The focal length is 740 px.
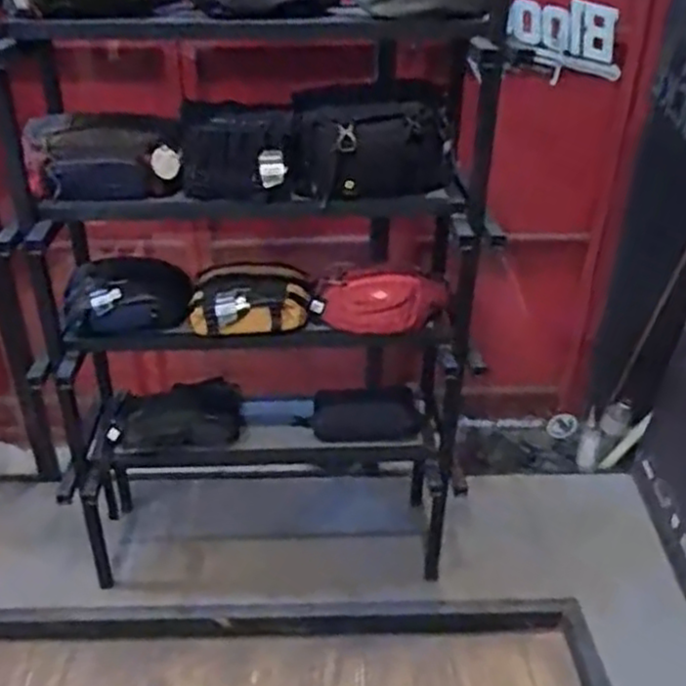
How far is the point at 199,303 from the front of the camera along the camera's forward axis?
4.965 ft

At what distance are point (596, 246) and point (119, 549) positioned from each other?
1.631 meters

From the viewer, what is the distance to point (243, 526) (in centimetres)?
223.0

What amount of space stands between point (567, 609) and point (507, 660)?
21.8 centimetres

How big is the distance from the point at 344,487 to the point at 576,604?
2.411 ft

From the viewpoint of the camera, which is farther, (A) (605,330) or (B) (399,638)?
(A) (605,330)

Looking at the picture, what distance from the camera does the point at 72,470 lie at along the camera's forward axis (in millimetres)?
1633

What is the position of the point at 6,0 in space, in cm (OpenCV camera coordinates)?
(-56.2, -57.1, 122.7)

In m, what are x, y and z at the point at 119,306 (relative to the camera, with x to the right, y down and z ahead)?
(-0.450, -0.074, 1.488)

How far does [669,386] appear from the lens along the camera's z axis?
2039 mm

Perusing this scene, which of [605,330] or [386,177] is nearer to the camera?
[386,177]

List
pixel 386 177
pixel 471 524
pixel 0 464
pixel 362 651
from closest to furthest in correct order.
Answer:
pixel 386 177 → pixel 362 651 → pixel 471 524 → pixel 0 464

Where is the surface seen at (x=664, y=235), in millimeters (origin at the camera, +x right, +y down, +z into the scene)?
(907, -303, 2125)

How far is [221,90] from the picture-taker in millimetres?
1918

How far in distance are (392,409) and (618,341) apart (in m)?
0.861

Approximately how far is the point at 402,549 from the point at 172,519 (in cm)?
68.2

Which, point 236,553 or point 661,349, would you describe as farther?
point 661,349

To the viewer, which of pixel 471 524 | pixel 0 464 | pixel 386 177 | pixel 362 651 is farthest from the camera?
pixel 0 464

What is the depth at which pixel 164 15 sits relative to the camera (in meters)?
1.279

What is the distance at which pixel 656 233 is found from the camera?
83.63 inches

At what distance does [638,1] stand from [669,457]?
1.174 meters

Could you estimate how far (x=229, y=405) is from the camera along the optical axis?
6.160 feet

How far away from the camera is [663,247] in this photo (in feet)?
6.997
